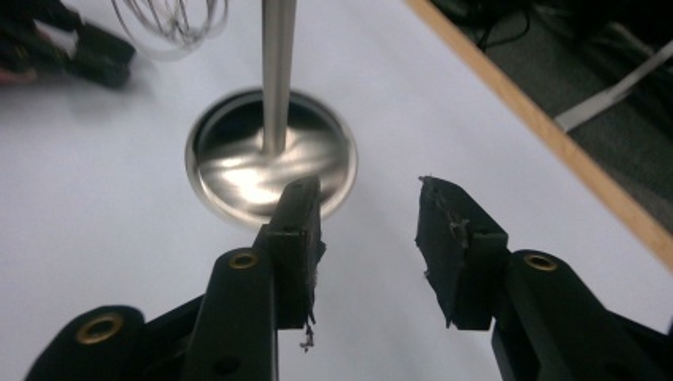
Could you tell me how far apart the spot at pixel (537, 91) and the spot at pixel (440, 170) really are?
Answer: about 134.2 cm
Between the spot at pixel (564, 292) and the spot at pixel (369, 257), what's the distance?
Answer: about 22.1 cm
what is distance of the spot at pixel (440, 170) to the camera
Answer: about 33.0 cm
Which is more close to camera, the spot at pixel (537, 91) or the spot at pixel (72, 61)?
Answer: the spot at pixel (72, 61)
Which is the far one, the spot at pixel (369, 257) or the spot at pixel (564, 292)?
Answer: the spot at pixel (369, 257)
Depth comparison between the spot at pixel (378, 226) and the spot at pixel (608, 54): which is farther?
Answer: the spot at pixel (608, 54)
